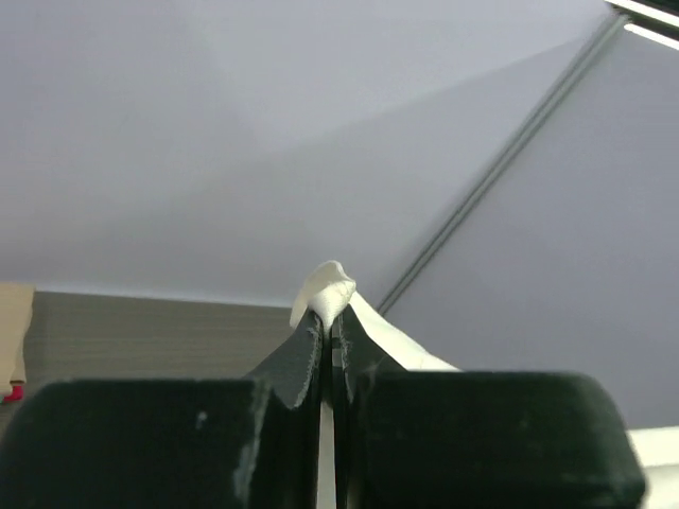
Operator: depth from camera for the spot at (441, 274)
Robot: about 115.0 centimetres
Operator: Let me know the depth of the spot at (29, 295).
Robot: about 66.1 centimetres
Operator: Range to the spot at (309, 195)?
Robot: about 88.8 centimetres
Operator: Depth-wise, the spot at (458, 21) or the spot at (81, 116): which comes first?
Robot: the spot at (81, 116)
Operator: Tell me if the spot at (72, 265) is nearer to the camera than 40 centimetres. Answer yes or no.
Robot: no
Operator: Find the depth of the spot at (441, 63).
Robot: about 78.8 centimetres
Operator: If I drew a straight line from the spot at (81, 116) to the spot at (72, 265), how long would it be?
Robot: about 30.4 centimetres
